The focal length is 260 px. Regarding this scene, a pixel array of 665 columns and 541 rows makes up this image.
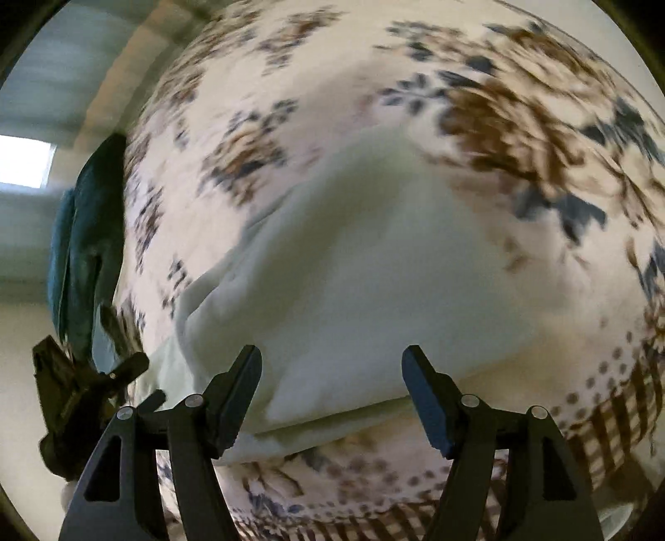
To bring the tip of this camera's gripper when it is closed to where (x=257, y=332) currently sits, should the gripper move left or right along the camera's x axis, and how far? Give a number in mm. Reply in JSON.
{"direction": "left", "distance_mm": 72}

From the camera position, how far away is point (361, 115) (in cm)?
26.4

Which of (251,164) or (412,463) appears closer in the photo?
(412,463)

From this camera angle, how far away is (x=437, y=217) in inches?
7.23

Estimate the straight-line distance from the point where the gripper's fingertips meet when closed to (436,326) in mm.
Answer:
92

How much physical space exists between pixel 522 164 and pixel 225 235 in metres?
0.40

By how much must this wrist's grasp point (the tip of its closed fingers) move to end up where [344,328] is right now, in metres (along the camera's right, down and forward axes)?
(0.009, 0.005, 0.081)

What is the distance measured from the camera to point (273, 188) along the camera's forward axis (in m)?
0.32

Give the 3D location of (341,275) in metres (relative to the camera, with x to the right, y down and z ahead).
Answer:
(0.008, -0.003, 0.211)

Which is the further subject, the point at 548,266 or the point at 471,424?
the point at 548,266

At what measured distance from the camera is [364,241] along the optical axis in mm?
205

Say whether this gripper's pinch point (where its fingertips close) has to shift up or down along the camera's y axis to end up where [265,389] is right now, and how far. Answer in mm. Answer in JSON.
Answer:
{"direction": "down", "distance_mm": 74}

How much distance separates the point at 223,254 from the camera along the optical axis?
37.1cm

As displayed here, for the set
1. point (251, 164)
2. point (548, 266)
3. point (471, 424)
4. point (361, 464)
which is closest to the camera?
point (471, 424)

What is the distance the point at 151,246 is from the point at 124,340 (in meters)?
0.28

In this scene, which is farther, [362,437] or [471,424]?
[362,437]

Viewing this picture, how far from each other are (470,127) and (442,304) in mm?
187

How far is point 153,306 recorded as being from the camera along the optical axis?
497mm

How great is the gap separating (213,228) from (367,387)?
34.5 cm

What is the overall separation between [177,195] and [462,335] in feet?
1.91

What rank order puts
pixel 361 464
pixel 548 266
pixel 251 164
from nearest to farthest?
pixel 548 266 < pixel 361 464 < pixel 251 164

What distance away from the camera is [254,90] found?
1.242 ft

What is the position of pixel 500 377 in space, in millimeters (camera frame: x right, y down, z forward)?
(146, 85, 174)

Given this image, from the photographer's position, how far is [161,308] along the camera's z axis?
0.47 metres

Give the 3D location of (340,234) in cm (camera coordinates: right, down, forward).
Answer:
(0.7, -3.8, 21.1)

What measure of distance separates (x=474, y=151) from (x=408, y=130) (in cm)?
7.6

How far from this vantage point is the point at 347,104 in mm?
276
